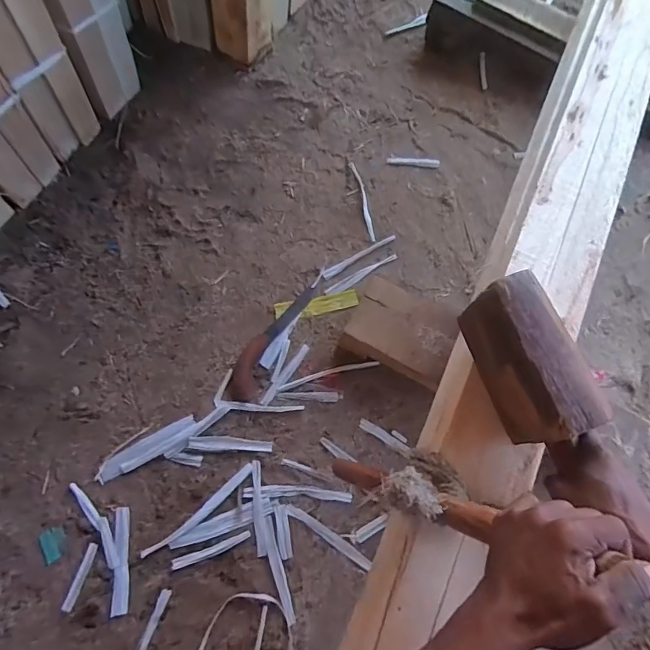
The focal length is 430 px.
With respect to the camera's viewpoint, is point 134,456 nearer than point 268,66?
Yes

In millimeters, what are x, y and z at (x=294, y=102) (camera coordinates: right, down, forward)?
(-68, -503, 981)

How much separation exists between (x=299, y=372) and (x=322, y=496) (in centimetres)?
22.3

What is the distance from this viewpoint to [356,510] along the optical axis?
0.764 m

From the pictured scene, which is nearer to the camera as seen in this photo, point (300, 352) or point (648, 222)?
point (300, 352)

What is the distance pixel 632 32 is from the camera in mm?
793

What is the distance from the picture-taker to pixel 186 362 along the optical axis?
2.597 ft

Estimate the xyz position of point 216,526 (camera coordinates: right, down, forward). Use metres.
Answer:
(-0.178, 0.331, 0.712)

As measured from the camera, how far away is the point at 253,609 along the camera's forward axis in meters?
0.679

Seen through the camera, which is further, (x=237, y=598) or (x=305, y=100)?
(x=305, y=100)

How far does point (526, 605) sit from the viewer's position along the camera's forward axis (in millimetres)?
296

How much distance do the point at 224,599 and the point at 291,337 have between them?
1.464 ft

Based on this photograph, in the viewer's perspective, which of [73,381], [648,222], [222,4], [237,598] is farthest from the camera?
[648,222]

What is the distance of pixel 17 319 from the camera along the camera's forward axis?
79.1 centimetres

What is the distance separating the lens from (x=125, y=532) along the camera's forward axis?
688 millimetres

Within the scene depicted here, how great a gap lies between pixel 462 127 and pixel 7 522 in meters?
1.168

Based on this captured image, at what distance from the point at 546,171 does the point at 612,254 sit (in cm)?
37.7

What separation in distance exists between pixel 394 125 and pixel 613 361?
0.680m

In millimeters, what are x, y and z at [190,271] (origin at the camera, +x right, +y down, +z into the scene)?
(-263, -105, 850)

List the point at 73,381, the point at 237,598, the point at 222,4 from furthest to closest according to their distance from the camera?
the point at 222,4 > the point at 73,381 > the point at 237,598

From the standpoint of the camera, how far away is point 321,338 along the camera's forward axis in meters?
0.838

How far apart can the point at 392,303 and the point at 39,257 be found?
68.1 cm

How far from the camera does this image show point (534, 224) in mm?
656
